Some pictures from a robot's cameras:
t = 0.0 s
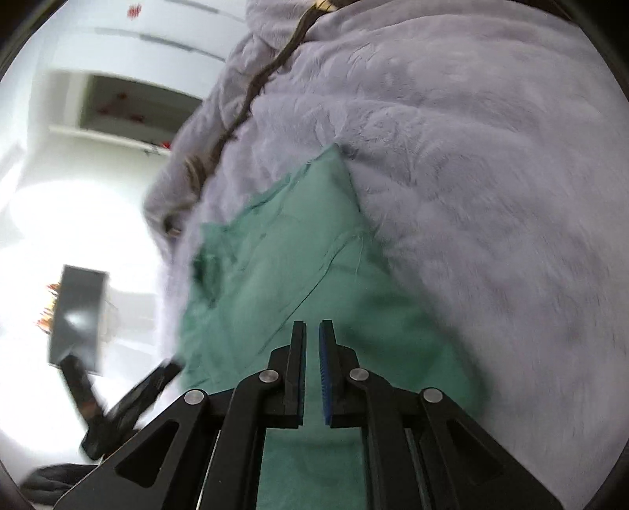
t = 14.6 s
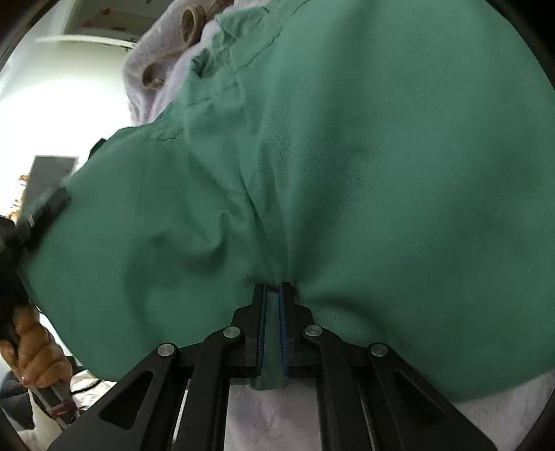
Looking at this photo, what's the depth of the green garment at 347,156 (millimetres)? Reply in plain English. 83 millimeters.
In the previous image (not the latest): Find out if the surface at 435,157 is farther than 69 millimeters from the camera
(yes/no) Yes
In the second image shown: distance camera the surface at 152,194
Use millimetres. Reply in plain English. I'd say 157 millimeters.
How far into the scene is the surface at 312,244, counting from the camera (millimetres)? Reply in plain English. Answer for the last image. It's 98 millimeters away.
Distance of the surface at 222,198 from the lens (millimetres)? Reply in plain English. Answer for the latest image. 139 millimeters from the camera.
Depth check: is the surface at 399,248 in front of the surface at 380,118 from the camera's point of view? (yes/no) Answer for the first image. Yes
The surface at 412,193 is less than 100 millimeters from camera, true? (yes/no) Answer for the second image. Yes
